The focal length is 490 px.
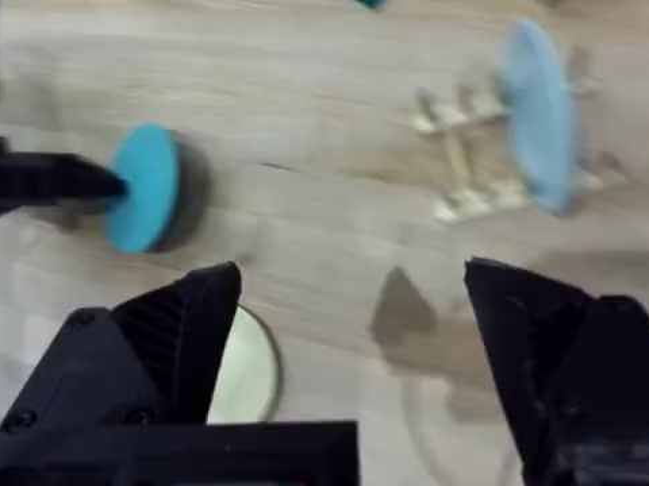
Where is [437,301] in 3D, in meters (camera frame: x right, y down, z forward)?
(0.085, 0.044, 0.369)

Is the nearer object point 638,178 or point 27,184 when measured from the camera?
point 638,178

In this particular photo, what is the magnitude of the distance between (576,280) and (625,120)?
0.12m

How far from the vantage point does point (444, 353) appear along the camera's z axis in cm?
36.4

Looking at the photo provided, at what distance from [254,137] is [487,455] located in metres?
0.31

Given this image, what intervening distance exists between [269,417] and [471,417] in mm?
160

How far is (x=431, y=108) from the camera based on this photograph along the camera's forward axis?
14.96 inches

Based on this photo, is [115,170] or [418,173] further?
[115,170]

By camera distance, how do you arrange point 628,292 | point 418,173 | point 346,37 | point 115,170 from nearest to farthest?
point 628,292, point 418,173, point 346,37, point 115,170

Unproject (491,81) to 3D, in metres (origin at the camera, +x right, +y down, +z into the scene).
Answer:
(0.128, -0.124, 0.372)

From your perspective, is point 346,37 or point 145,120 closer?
point 346,37

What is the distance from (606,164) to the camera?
33.9 cm

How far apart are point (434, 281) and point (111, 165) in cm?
32.0

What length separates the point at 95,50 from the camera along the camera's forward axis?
0.51 metres

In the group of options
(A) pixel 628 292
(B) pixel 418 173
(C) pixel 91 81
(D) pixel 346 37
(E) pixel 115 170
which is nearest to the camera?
(A) pixel 628 292

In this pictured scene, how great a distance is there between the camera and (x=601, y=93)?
0.34 meters

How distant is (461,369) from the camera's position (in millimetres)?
359

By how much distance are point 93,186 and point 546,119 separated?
0.36m

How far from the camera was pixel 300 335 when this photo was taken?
15.89 inches

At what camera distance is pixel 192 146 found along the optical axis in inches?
17.95

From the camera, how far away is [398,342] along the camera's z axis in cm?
37.6

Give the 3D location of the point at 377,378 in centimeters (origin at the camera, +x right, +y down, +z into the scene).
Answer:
(4.1, 10.4, 37.9)

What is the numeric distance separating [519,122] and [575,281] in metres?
0.12
